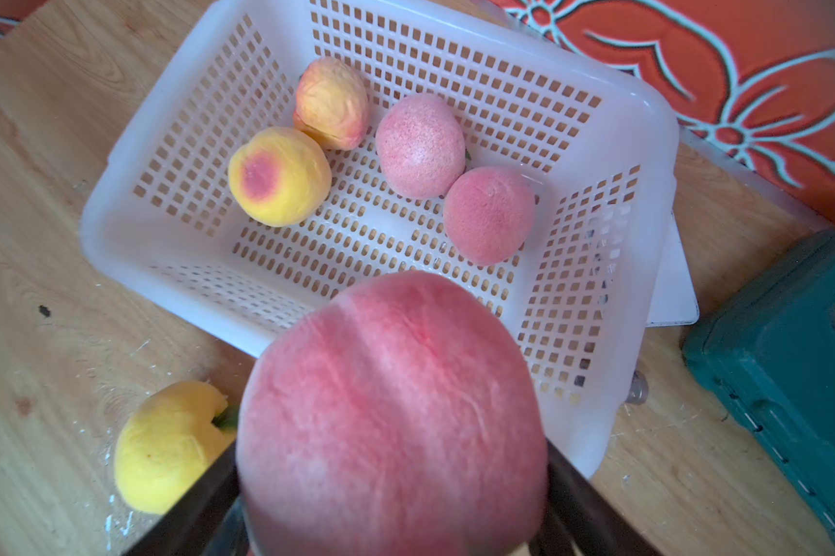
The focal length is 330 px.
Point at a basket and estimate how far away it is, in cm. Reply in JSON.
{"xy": [100, 237], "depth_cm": 21.1}
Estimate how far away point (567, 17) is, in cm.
35.8
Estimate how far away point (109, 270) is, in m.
0.205
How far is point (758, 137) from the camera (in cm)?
32.4
